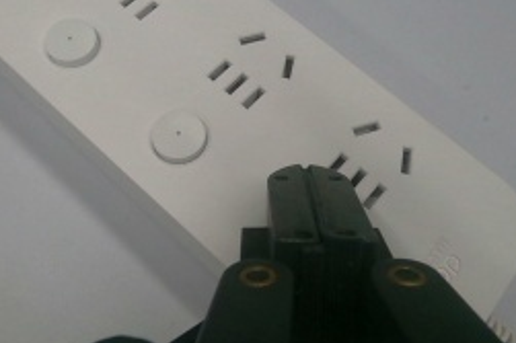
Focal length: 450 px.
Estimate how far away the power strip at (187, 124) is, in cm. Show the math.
Real size: about 6.6 cm
Endpoints: (135, 193), (276, 9)
Size in the image = sqrt((276 - 135)^2 + (193 - 9)^2) = 232 px
Distance = focal length * real size / size in the image = 450 * 6.6 / 232 = 12.8 cm
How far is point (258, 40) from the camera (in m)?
0.13
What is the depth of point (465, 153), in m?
0.12
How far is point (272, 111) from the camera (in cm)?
11.9
